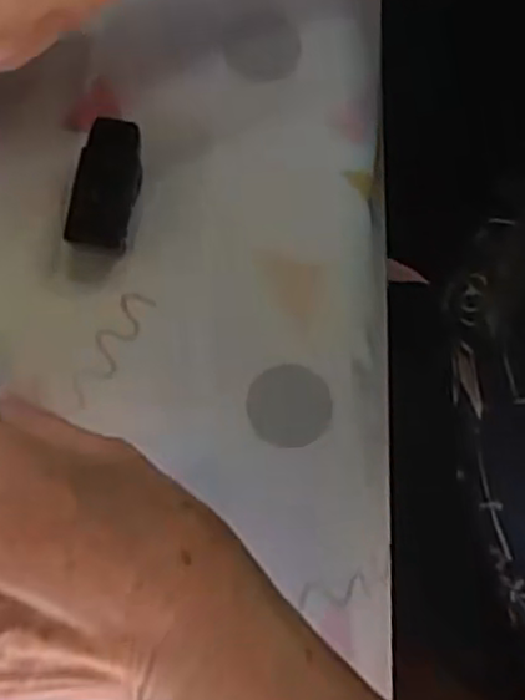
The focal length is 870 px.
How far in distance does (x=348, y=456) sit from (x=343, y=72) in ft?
0.510

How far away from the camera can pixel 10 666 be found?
25.5 cm

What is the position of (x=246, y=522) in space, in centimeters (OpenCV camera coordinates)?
(-0.7, 6.3, 33.1)

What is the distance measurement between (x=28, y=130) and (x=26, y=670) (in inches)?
7.90

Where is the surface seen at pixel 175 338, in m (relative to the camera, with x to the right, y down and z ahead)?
(-0.035, -0.006, 0.340)

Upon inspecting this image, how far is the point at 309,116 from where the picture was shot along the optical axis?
1.142 feet

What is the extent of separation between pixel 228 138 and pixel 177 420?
0.374 ft

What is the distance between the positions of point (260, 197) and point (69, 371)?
0.334 ft

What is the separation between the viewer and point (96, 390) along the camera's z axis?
0.336 m

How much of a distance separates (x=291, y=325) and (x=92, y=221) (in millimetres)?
87

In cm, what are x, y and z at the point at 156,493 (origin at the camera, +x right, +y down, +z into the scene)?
(-3.3, 4.3, 26.9)

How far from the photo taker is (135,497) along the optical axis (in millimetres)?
265

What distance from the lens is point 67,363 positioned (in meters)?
0.338

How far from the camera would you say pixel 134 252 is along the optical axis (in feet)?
1.118

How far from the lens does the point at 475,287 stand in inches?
16.23

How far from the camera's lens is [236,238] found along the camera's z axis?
343 mm

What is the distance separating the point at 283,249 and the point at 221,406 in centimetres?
6.6

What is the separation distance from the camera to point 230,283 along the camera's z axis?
34.2 cm
